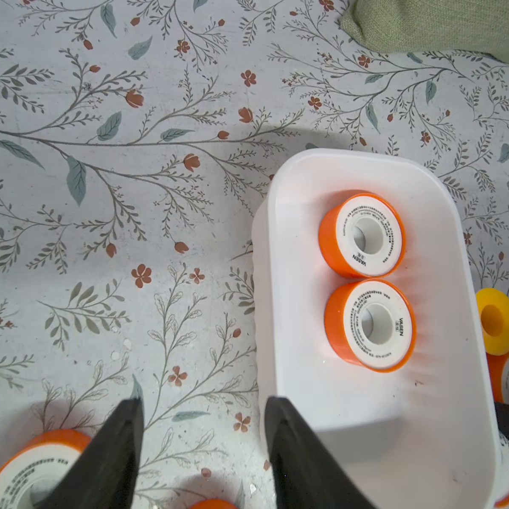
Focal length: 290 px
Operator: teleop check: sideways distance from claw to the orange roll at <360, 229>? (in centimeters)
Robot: right by 13.3 cm
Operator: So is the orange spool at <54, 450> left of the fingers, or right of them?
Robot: left
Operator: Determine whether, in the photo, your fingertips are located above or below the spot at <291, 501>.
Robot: above
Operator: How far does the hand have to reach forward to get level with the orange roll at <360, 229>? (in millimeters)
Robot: 175 mm
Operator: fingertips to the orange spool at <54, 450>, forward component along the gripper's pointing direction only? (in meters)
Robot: 0.045 m
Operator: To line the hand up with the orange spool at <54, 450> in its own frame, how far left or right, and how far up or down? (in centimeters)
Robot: left by 9.9 cm, down by 9.7 cm
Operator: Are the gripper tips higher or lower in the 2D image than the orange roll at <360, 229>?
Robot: lower
